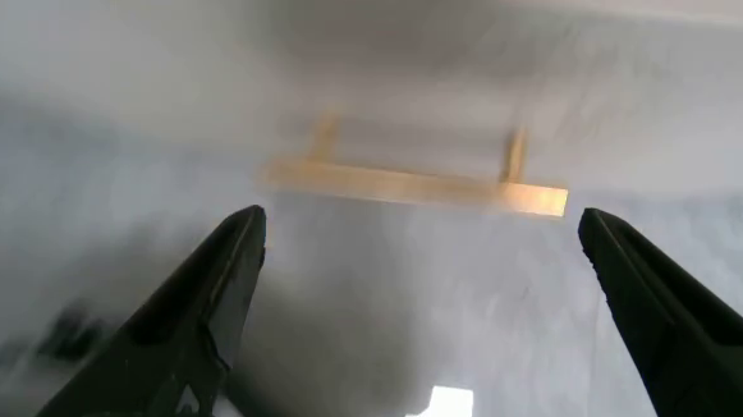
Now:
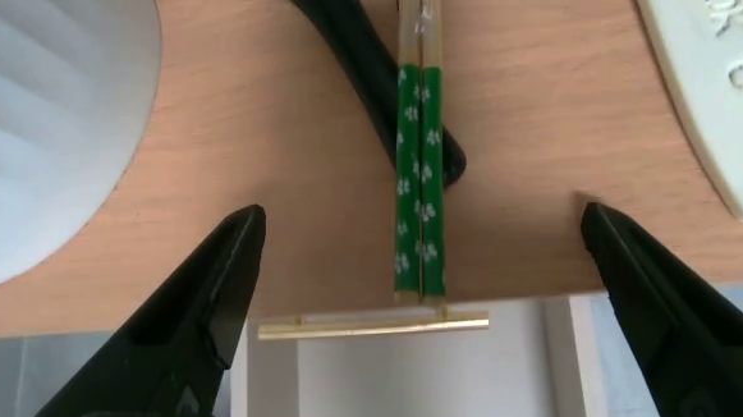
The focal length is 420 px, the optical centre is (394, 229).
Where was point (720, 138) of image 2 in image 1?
out of view
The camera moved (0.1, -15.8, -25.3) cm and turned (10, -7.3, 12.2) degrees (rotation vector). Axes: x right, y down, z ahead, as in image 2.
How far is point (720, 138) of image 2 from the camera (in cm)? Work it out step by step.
Same point in image 1: out of view, so can't triangulate
Estimated depth ≈ 14.5 cm
